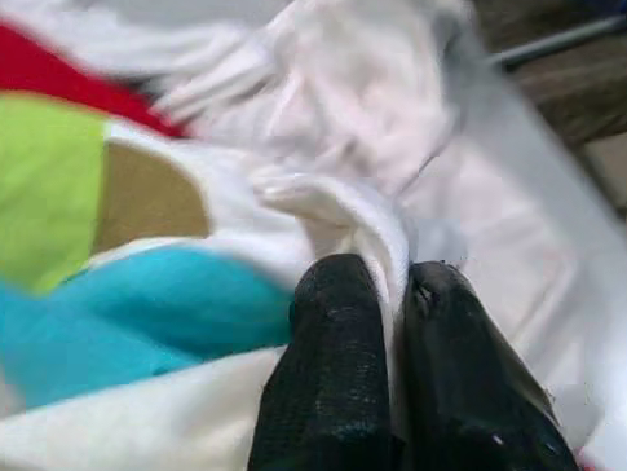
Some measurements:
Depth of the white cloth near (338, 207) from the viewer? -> 10.3 cm
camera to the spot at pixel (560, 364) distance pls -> 17.1 cm
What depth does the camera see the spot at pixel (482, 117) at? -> 25.2 cm
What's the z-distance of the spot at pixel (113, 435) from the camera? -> 8.6 cm
